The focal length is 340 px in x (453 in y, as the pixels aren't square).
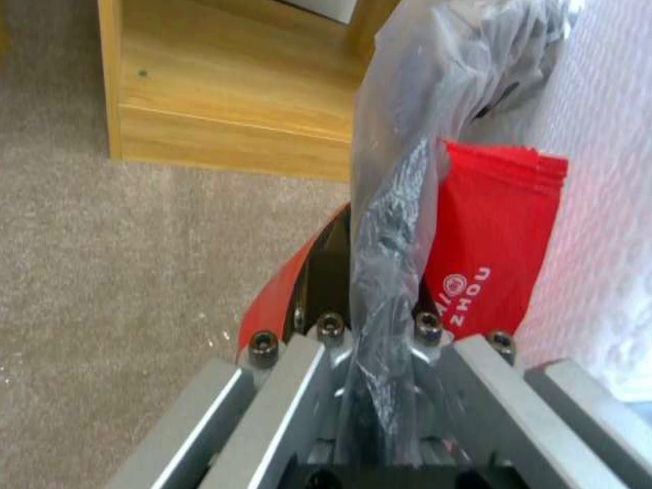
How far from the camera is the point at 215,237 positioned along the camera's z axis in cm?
58.7

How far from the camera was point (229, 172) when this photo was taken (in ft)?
2.168

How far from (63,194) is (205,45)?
33.0cm

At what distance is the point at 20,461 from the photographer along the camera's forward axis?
1.198 feet

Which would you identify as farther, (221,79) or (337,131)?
(337,131)

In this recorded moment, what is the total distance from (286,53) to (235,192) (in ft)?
0.980

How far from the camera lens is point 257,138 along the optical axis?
63.7cm

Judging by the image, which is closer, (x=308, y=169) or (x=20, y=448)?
(x=20, y=448)

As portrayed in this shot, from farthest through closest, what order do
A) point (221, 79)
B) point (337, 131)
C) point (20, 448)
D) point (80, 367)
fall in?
point (337, 131) > point (221, 79) > point (80, 367) > point (20, 448)

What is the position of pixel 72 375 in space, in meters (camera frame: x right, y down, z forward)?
(-0.316, 0.123, 0.416)

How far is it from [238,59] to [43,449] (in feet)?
1.885

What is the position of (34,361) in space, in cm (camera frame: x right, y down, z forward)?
(-35.6, 10.7, 40.8)

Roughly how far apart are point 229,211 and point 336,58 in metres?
0.450

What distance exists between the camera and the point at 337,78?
32.40 inches

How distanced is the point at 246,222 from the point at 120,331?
24.6 centimetres

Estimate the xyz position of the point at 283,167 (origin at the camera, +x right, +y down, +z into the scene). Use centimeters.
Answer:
(-8.9, -12.1, 70.3)

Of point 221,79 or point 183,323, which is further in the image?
point 221,79

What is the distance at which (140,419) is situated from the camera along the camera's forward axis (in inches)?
16.77

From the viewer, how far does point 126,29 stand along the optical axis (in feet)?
1.961

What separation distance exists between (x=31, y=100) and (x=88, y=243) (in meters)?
0.243

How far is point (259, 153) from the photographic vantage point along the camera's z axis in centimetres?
65.9

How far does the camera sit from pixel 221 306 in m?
0.536

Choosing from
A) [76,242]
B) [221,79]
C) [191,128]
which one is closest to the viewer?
[76,242]
